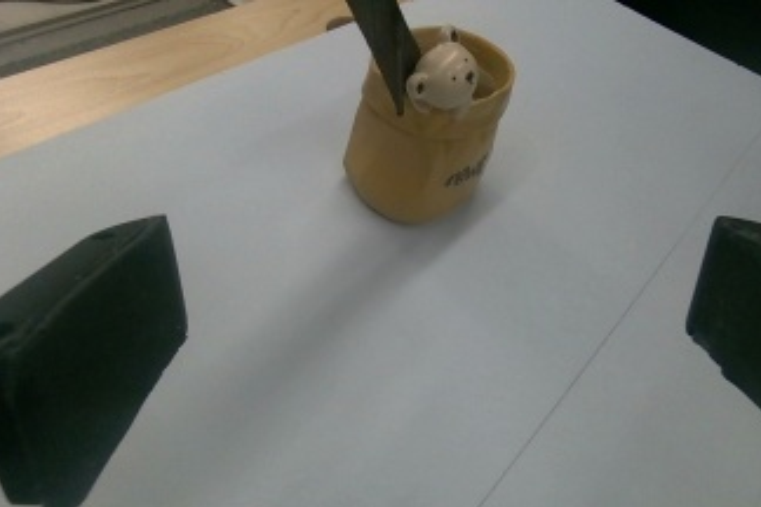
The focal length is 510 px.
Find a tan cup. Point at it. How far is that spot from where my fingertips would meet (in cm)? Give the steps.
Where the fingertips would meet: pixel (426, 259), depth ≈ 10.8 cm
Tan cup: pixel (416, 153), depth ≈ 25.2 cm
Forward = object depth - fingertip depth = 25.2 - 10.8 = 14.4 cm
Right of the fingertips ≈ 0.2 cm
Down from the fingertips ≈ -5.9 cm
Straight-line distance = √(forward² + right² + down²) = √(14.4² + 0.2² + (-5.9)²) = 15.6 cm
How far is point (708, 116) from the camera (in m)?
0.417
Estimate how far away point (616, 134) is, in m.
0.379
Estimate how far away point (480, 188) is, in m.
0.321
